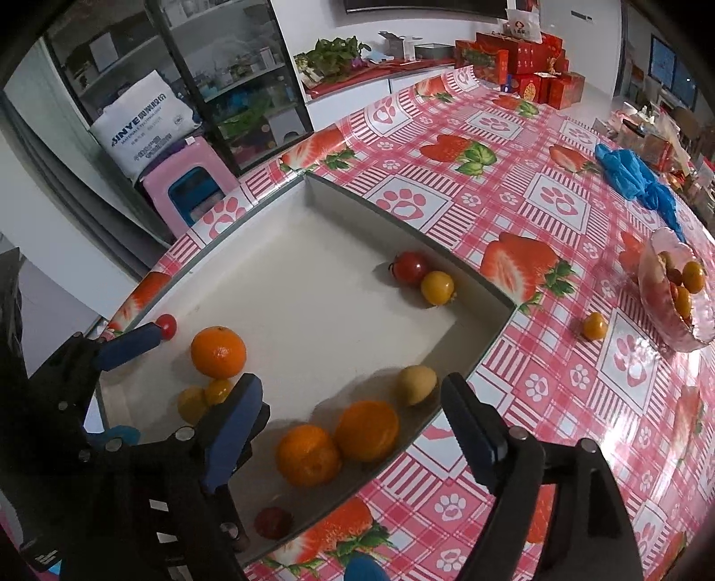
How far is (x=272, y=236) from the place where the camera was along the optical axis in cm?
24.6

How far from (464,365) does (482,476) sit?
0.106 meters

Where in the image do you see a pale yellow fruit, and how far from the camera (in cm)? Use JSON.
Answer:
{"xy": [416, 383], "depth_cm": 14.3}

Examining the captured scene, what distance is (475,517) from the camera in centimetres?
11.8

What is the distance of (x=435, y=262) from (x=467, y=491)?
0.500 feet

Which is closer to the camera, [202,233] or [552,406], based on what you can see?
[552,406]

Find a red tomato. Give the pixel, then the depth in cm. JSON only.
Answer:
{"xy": [410, 267], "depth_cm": 18.3}

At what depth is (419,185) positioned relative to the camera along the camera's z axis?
0.251m

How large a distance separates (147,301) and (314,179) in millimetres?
200

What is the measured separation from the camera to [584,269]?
17.6cm

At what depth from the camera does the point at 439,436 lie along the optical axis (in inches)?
5.85

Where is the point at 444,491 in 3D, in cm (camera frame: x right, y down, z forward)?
(5.7, 11.3, 13.1)

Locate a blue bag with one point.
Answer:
(634, 177)

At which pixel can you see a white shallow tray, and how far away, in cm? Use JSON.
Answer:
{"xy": [322, 196], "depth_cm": 23.8}

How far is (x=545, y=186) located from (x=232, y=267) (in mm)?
341

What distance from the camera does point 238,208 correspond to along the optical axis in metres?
0.247

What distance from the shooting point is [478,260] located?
0.200 meters

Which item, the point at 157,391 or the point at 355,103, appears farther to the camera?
the point at 355,103

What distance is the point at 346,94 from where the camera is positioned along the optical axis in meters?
1.191

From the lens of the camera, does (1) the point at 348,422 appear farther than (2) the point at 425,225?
No

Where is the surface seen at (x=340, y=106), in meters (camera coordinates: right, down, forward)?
(-0.055, -1.107, 1.235)

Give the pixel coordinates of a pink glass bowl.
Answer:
(647,272)
